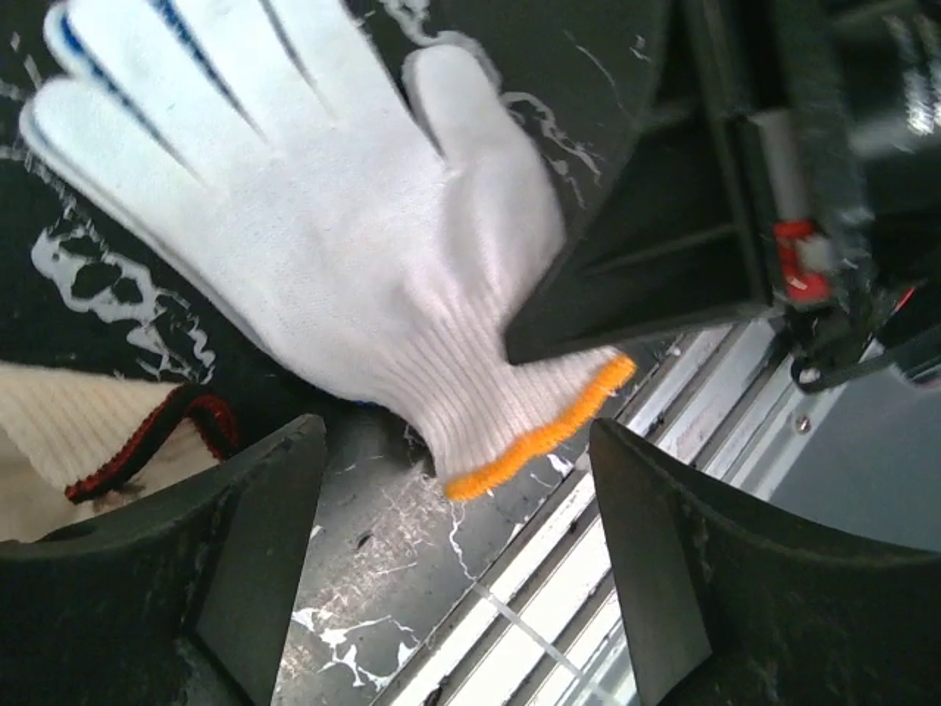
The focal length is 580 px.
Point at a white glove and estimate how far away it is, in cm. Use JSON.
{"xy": [371, 236], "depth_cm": 21.0}
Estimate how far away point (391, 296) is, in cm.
20.6
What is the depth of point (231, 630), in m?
0.092
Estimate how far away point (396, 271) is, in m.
0.207
